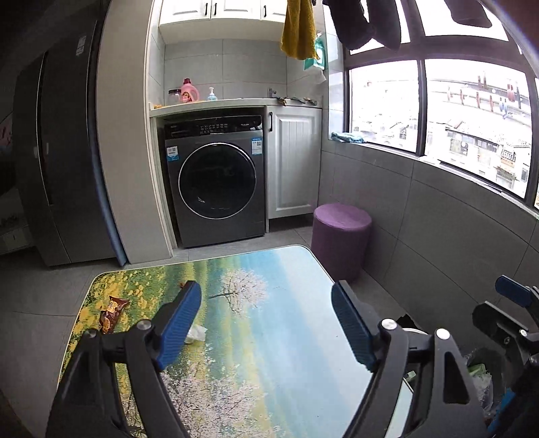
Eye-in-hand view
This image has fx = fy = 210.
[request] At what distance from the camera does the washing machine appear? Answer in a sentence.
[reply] Seen from the camera, the washing machine lies at a depth of 113.0 cm.
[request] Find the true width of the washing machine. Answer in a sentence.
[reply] The width of the washing machine is 58.2 cm.
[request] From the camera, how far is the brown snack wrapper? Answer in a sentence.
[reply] Measured from the camera, the brown snack wrapper is 27.8 cm away.
